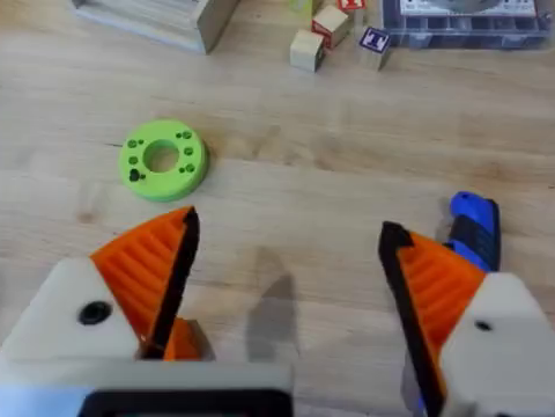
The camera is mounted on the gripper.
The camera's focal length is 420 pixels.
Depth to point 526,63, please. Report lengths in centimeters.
~47.6 cm

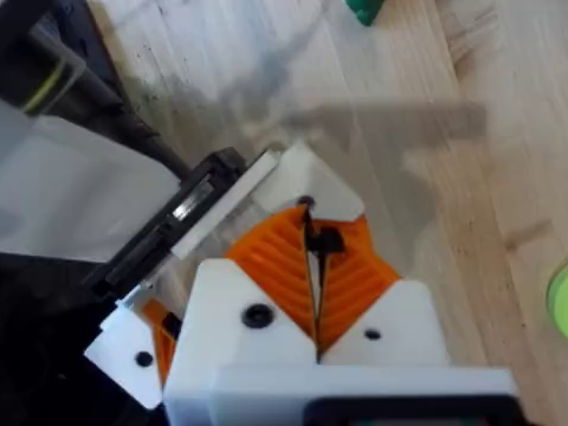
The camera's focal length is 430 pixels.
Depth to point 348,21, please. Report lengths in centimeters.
~36.9 cm

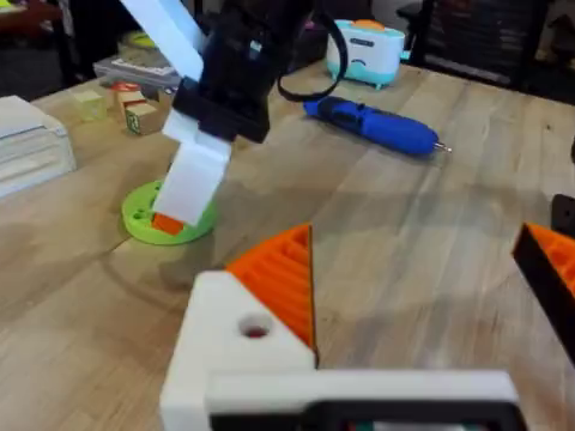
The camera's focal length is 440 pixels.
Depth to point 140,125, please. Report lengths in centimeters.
~57.2 cm

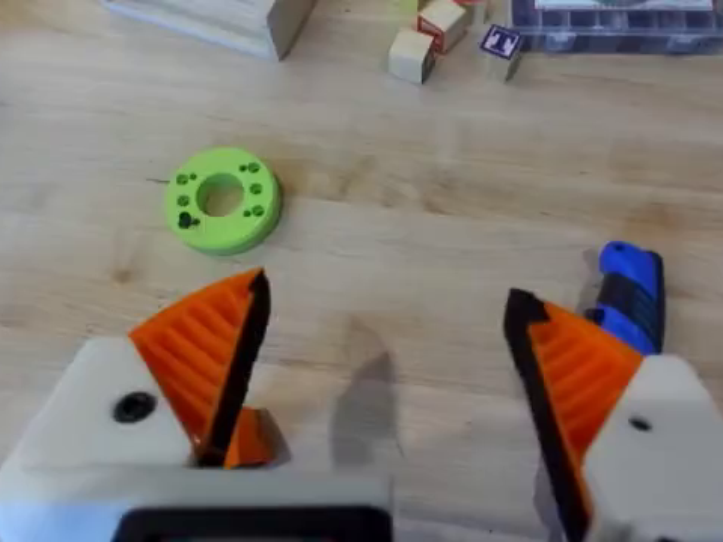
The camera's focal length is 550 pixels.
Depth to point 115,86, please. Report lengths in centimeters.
~49.6 cm

